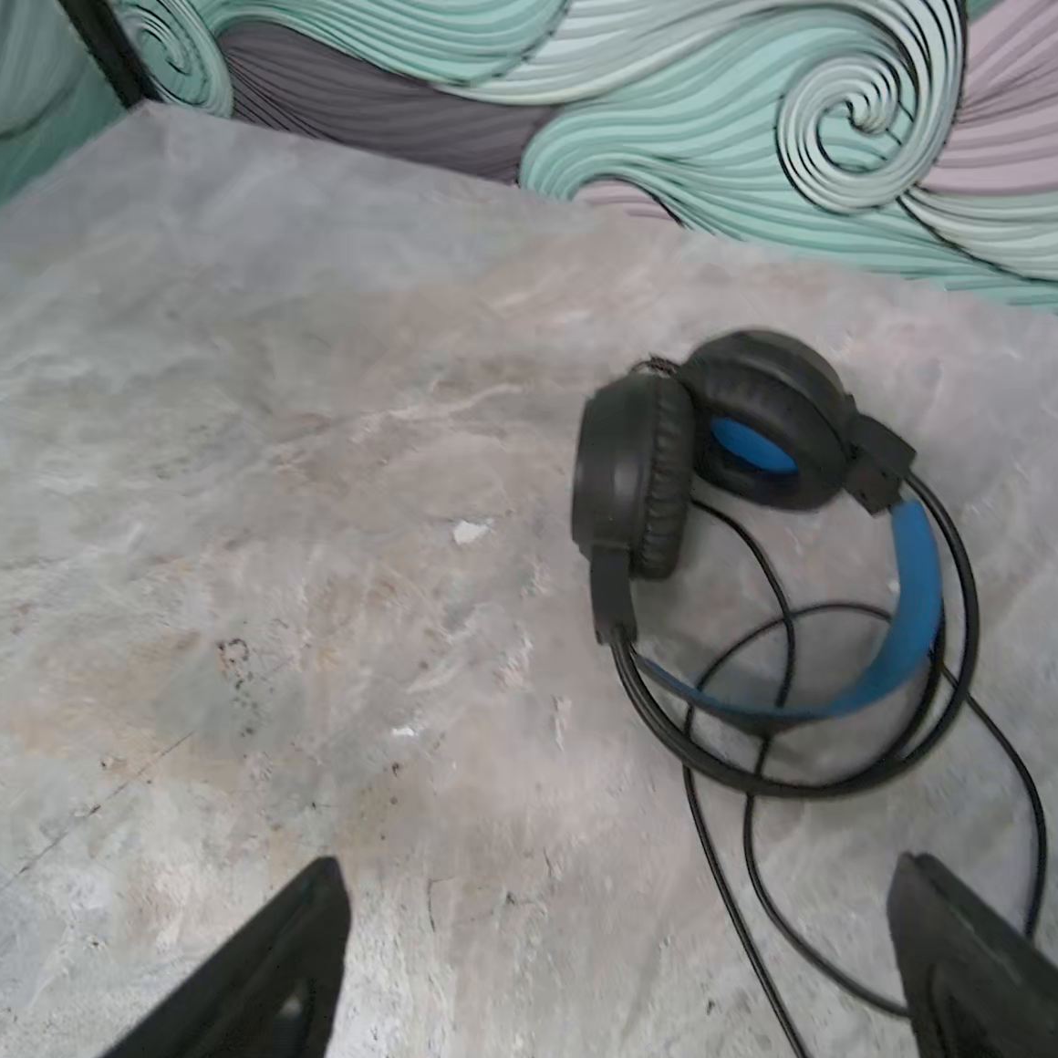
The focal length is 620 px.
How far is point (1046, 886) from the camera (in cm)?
27.3
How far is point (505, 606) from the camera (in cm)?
34.7
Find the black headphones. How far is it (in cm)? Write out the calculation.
Pixel: (754, 420)
Opposite edges: (593, 610), (930, 529)
Apparent span = √((930 − 593)² + (610 − 529)²) = 347 px
Real span ≈ 17.5 cm
Distance from the camera = focal length × real span ÷ apparent span = 620 × 17.5 ÷ 347 = 31.3 cm
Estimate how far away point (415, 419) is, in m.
0.417
